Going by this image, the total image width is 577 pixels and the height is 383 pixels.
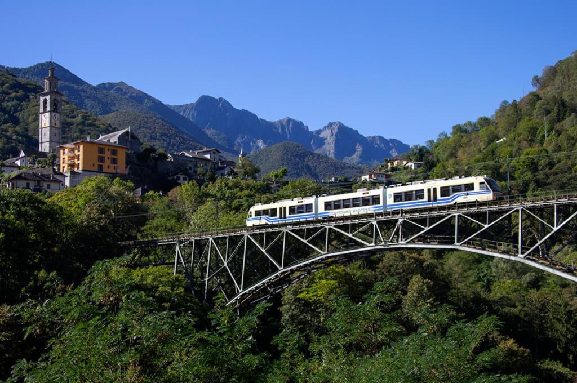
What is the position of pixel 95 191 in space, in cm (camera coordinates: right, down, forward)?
(-2147, 3, 6856)

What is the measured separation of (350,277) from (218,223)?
581 inches

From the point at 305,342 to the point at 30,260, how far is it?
68.2ft

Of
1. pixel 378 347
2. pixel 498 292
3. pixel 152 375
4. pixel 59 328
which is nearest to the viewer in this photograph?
pixel 152 375

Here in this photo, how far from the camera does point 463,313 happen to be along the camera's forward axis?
5106cm

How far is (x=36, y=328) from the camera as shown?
95.3ft

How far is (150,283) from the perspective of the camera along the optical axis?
43312mm

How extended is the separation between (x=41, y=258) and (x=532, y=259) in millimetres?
33558

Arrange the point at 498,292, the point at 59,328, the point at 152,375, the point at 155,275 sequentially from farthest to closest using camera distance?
the point at 498,292, the point at 155,275, the point at 59,328, the point at 152,375

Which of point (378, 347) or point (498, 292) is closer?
point (378, 347)

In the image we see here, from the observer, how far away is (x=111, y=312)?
30250mm

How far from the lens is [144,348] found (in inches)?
1004

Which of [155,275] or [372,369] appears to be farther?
[155,275]

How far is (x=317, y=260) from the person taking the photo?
40.9m

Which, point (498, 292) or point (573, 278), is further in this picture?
point (498, 292)

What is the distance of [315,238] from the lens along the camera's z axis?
177 feet

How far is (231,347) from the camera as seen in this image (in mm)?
30047

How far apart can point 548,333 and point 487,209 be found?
79.9ft

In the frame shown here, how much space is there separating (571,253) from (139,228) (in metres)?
44.6

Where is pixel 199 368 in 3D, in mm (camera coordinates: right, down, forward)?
(-3655, 7252, 25219)

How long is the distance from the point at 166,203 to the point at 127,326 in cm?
4497

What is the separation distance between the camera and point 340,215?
42.3 meters

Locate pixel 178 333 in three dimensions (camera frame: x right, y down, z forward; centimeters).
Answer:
(-487, 633, 2741)
